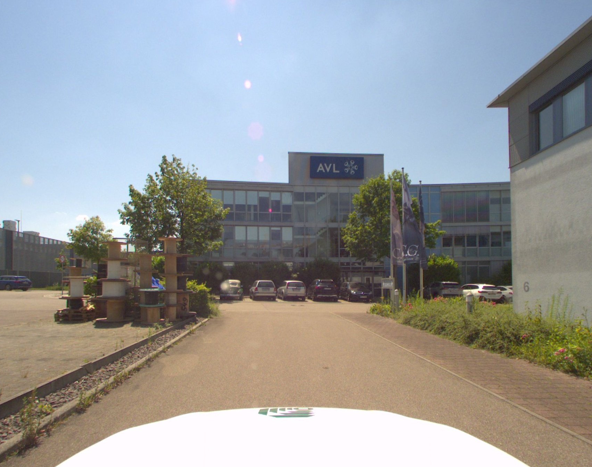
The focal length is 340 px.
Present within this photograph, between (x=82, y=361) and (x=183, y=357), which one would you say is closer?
(x=82, y=361)

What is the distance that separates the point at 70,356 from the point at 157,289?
4.88m

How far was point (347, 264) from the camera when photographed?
123ft

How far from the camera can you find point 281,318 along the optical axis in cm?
1310

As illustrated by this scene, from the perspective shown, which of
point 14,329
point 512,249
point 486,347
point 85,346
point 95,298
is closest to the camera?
point 85,346

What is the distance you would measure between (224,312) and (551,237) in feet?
42.5

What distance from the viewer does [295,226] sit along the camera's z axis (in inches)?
1394

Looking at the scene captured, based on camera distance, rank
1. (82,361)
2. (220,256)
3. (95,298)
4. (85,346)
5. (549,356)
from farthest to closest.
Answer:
1. (220,256)
2. (95,298)
3. (85,346)
4. (549,356)
5. (82,361)

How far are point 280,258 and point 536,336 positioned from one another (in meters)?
28.3

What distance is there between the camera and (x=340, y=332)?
953cm

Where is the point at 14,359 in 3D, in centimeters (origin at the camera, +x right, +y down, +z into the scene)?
(-485, 212, 534)

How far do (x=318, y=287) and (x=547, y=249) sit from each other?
572 inches

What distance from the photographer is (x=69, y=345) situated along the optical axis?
668cm

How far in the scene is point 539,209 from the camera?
1298cm

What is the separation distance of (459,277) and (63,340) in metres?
31.8

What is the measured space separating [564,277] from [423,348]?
7.56m

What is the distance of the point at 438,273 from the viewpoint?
31.4 metres

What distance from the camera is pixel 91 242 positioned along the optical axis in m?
29.1

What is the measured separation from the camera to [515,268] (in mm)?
13980

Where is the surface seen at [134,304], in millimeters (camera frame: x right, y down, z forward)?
(-6690, 2898, 13317)

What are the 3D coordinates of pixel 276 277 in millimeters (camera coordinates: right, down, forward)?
(-1859, 3957, 30014)

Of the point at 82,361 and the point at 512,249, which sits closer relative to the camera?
the point at 82,361

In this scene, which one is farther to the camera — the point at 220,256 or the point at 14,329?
the point at 220,256
